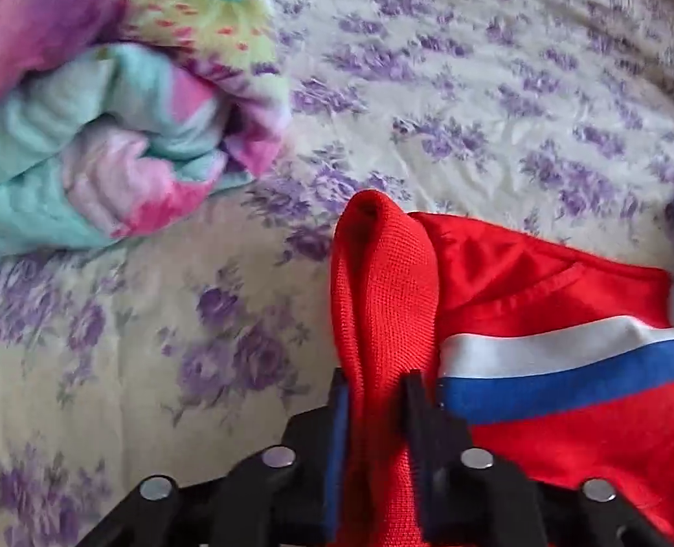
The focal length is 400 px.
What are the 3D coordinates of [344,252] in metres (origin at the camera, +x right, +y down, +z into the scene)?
(0.002, -0.007, 0.135)

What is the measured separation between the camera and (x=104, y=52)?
10.4 cm

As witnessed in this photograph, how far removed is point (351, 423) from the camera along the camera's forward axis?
10.9 centimetres

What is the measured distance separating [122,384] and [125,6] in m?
0.132

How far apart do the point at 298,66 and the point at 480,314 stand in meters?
0.207

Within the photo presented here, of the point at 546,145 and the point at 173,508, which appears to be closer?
the point at 173,508

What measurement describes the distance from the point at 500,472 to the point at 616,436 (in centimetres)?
8.9

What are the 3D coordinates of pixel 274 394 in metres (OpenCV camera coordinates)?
(-0.021, 0.041, 0.129)

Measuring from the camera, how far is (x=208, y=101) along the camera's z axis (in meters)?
0.137

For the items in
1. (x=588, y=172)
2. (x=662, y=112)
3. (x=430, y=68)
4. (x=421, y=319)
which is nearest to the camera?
(x=421, y=319)

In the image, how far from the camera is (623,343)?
0.431ft

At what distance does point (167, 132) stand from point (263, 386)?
0.101 m

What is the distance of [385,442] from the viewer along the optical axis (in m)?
0.106

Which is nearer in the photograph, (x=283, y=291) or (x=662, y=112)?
(x=283, y=291)

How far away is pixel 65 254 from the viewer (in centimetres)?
15.2

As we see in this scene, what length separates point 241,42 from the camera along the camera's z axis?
0.128 metres

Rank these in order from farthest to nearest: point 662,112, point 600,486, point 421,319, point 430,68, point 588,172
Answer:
point 662,112
point 430,68
point 588,172
point 421,319
point 600,486

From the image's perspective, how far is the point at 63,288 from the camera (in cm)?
14.4

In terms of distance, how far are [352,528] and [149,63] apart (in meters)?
0.161

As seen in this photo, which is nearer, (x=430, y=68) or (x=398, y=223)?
(x=398, y=223)

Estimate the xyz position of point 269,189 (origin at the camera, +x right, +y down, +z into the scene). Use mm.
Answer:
(-31, -37, 174)

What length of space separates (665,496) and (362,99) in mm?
274

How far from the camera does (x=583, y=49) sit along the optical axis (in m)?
0.367
